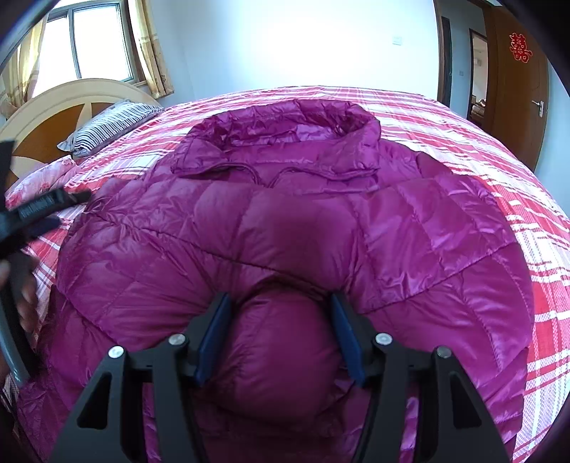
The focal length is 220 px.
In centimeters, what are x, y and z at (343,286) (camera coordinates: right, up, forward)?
(3.4, -2.3, 11.1)

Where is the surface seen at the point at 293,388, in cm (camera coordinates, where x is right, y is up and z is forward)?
(0.6, -6.0, 7.6)

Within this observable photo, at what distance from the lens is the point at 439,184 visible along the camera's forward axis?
0.501 feet

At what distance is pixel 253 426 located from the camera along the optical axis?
6.9cm

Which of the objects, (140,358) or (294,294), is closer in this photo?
(140,358)

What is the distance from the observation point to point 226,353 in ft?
0.283

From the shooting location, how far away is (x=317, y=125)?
0.251 meters

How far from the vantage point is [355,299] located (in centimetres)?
10.7

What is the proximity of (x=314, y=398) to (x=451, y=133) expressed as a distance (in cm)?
55.0

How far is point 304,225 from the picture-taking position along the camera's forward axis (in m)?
0.131

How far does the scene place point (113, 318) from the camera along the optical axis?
0.104 m

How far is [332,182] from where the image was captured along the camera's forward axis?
179 millimetres

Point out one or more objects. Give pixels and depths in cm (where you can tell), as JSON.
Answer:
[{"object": "puffy magenta jacket", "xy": [285, 228], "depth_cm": 13.0}, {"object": "plaid bed", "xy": [534, 199]}]

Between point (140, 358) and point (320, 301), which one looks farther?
point (320, 301)

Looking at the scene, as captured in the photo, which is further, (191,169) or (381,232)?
(191,169)

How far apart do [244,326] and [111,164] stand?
1.974ft

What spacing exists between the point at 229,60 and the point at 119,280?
2.305m

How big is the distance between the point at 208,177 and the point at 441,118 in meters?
0.638
